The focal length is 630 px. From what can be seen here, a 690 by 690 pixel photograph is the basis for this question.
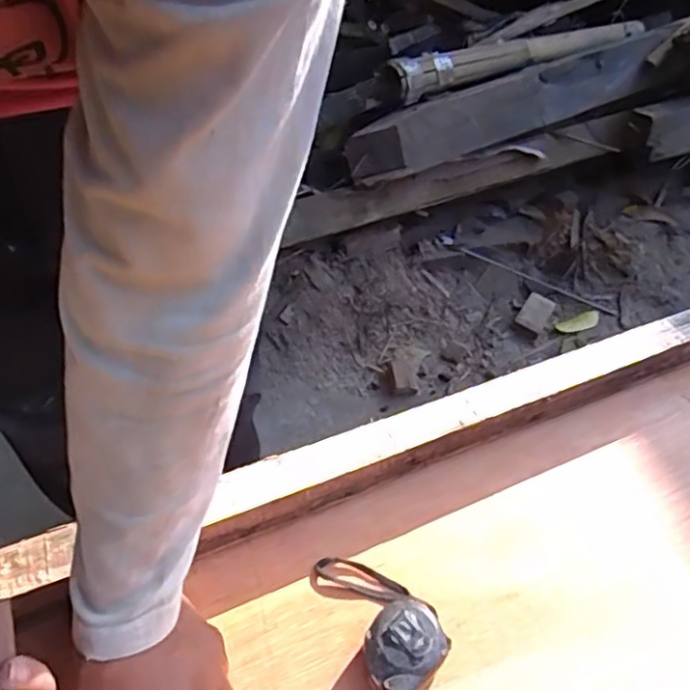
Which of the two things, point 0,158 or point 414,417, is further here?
point 414,417

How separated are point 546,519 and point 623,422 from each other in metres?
0.16

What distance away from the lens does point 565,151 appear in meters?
1.32

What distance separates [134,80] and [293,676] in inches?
17.26

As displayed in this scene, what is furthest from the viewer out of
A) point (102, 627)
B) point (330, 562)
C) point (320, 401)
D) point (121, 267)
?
point (320, 401)

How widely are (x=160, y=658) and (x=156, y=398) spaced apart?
19.6 centimetres

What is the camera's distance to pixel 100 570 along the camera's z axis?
0.38 meters

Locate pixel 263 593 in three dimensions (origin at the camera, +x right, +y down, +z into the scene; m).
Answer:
(-0.067, 0.208, 0.539)

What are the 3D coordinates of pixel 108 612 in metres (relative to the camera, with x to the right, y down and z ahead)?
(-0.142, 0.162, 0.393)

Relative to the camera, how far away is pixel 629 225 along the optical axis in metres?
1.44

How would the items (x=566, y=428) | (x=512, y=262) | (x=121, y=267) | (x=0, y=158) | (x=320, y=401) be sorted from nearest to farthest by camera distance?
(x=121, y=267) → (x=0, y=158) → (x=566, y=428) → (x=320, y=401) → (x=512, y=262)

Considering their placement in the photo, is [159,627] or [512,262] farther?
[512,262]

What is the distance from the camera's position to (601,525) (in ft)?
1.93

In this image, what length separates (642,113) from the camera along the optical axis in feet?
4.23

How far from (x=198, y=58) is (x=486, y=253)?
124.4 cm

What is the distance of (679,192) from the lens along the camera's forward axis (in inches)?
60.87

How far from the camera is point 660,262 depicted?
57.52 inches

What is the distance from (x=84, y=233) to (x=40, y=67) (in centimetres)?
8.2

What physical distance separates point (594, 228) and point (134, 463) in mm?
1327

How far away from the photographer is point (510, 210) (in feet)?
4.90

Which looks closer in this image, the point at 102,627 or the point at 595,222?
the point at 102,627

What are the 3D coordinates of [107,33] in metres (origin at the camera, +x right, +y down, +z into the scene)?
(-0.085, -0.112, 0.228)

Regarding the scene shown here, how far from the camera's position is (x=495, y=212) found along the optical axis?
1.49m
